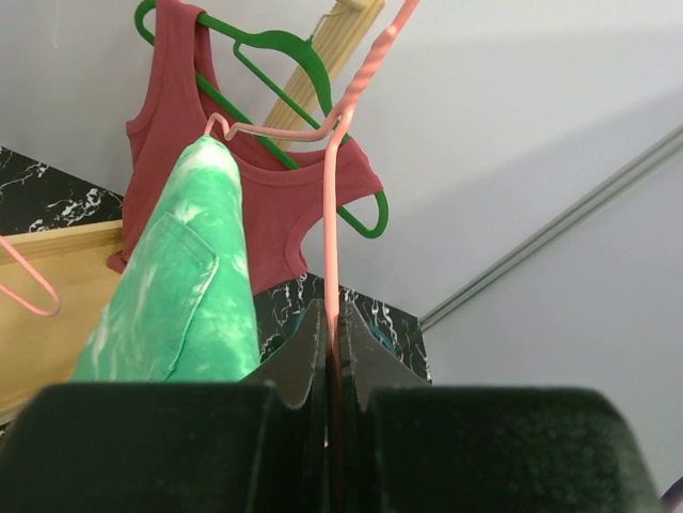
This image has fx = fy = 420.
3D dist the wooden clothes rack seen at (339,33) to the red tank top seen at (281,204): 22 cm
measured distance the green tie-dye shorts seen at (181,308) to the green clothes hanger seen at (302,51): 36 cm
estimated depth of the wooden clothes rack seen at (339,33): 48 cm
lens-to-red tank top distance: 56 cm
